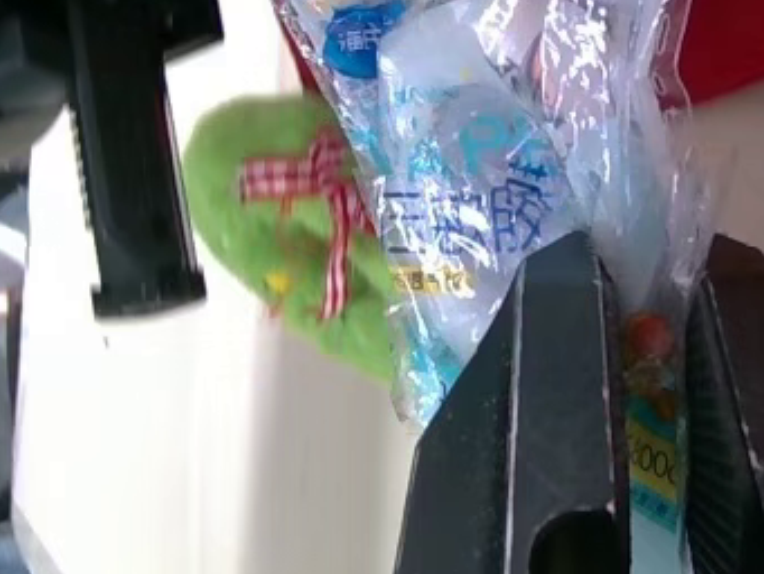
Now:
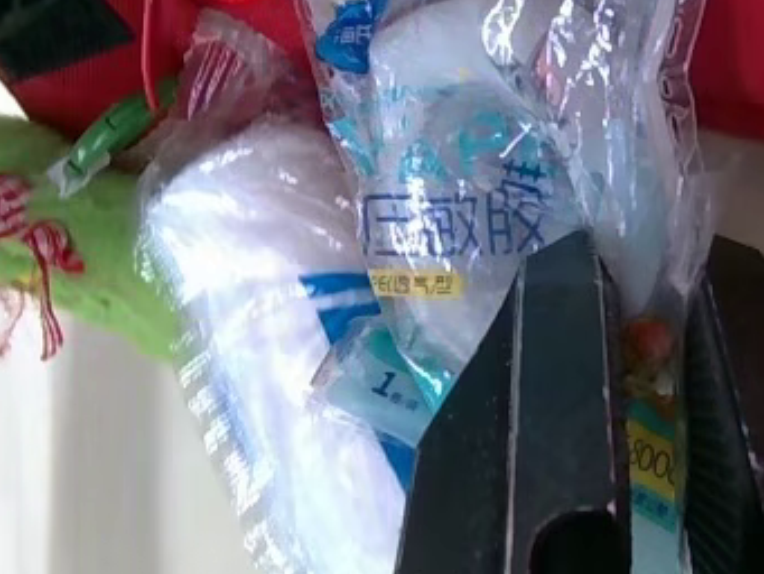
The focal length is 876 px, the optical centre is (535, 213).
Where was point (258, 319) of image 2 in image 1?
hidden
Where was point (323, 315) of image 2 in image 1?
hidden
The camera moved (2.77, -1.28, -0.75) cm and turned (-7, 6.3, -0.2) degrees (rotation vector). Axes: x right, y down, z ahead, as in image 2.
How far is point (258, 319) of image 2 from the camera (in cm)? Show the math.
In image 1: hidden, so can't triangulate
Depth ≈ 11.7 cm
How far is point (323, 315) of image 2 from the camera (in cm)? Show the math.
In image 1: hidden, so can't triangulate
Depth ≈ 11.3 cm
